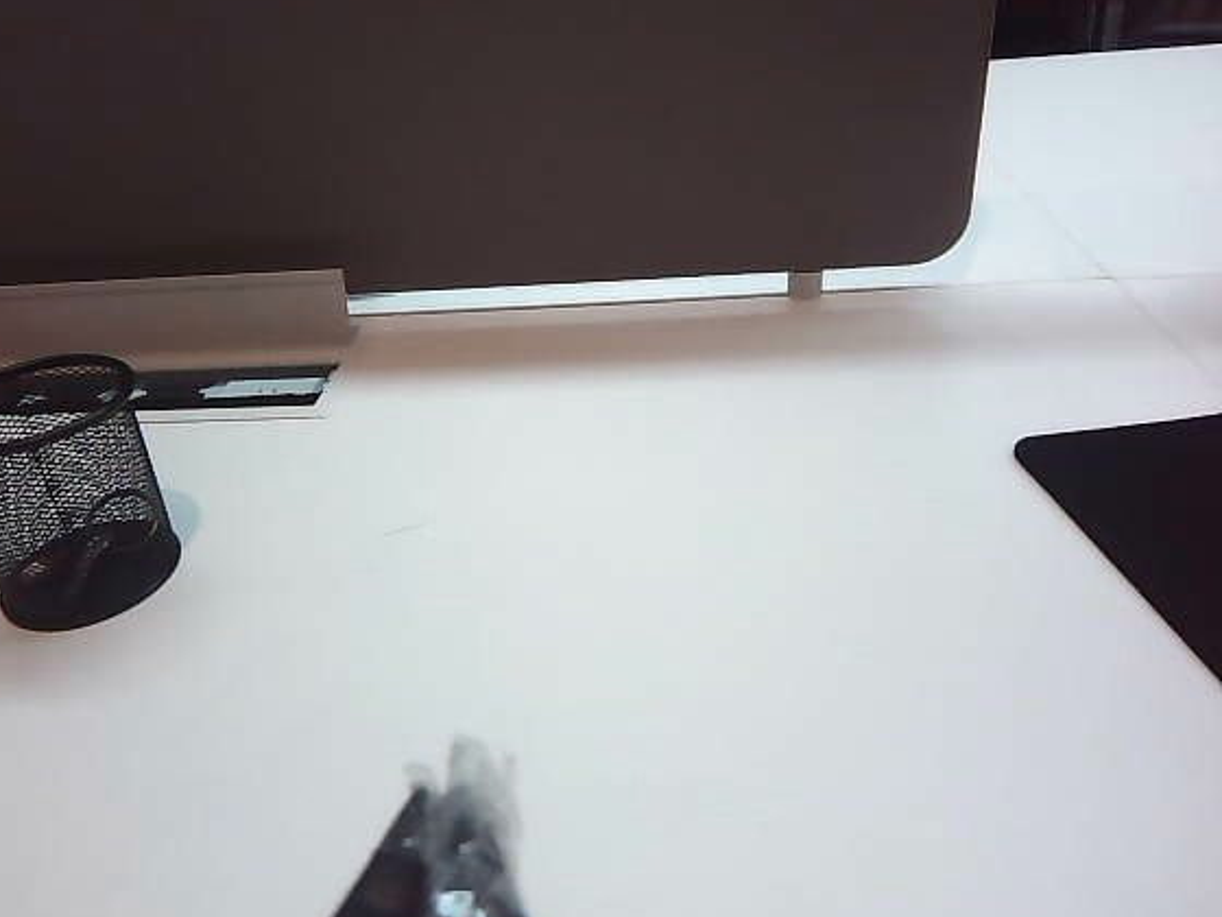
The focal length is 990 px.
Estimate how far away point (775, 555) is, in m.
0.45
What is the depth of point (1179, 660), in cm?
37.6
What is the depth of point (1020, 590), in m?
0.42
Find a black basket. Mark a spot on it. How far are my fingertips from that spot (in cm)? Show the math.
Where the fingertips would meet: at (443, 802), depth ≈ 9.6 cm
Black basket: at (40, 446), depth ≈ 41.4 cm
Ahead = object depth - fingertip depth = 41.4 - 9.6 = 31.8 cm
Right of the fingertips ≈ -19.7 cm
Down from the fingertips ≈ -2.5 cm
Straight-line distance = √(ahead² + right² + down²) = √(31.8² + (-19.7)² + (-2.5)²) = 37.5 cm
